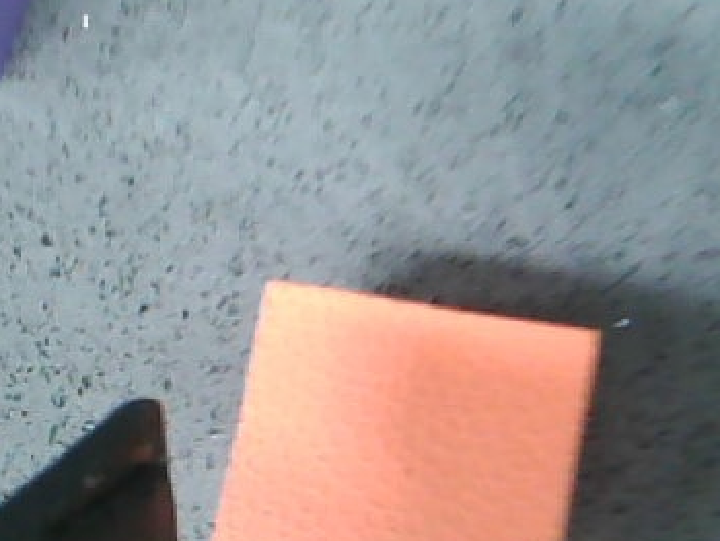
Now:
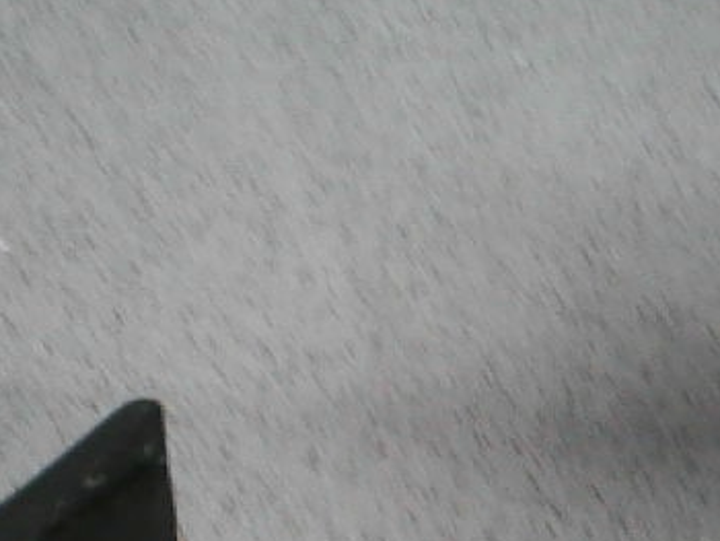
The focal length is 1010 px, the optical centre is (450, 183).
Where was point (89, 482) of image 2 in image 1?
on the gripper
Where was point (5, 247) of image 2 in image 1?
out of view
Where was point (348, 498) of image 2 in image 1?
out of view
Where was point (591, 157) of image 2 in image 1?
out of view
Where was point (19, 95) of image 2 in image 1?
out of view
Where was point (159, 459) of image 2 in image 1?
on the gripper
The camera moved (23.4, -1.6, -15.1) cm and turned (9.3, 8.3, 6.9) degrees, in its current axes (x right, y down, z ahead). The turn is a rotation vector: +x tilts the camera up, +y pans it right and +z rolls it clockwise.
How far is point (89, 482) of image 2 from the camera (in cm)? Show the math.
In image 1: it moves with the camera, so can't triangulate
Estimated depth ≈ 9.2 cm
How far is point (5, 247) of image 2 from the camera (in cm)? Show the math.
In image 1: out of view, so can't triangulate
Estimated depth ≈ 40.4 cm
